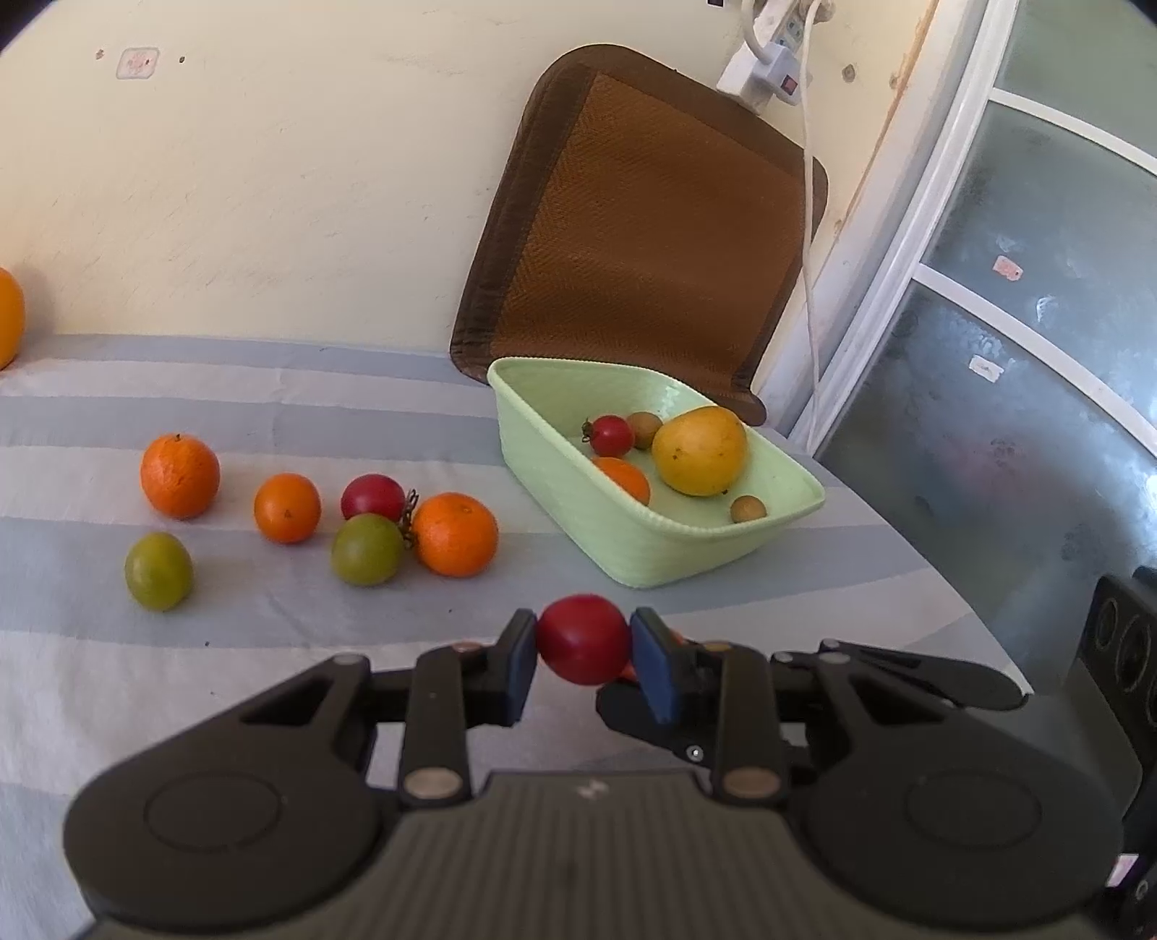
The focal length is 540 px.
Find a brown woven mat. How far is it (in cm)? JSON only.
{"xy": [643, 218], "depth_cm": 44.2}
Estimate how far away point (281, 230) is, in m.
0.33
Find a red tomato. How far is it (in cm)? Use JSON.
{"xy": [583, 638], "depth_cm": 13.9}
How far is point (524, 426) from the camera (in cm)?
27.6
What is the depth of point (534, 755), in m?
0.17
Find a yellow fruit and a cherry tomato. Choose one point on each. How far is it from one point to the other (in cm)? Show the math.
Yellow fruit: at (699, 450), depth ≈ 32.3 cm
Cherry tomato: at (611, 436), depth ≈ 35.2 cm
Difference across the image ≈ 5.4 cm
Depth difference = 35.2 - 32.3 = 2.9 cm
Total distance = √(difference across the image² + depth difference²) = √(5.4² + 2.9²) = 6.1 cm
